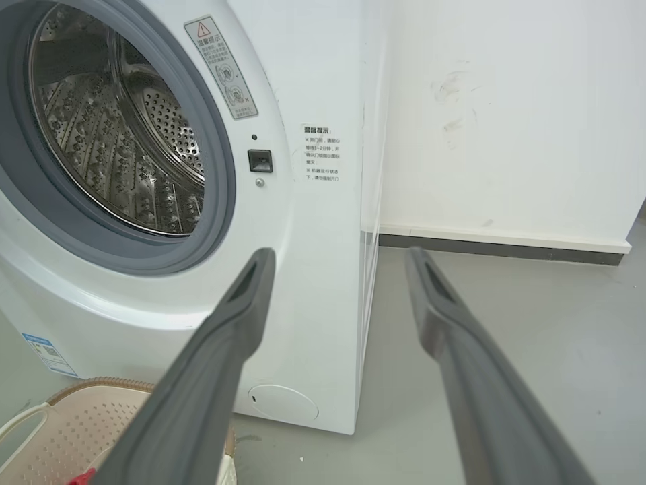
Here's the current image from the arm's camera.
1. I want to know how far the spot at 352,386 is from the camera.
Looks like 47.0 cm.
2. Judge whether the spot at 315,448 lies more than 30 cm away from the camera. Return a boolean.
true
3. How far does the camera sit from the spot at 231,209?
That's 36.6 cm.
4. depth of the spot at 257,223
Looks like 36.6 cm.
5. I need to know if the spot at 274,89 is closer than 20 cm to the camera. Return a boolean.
false
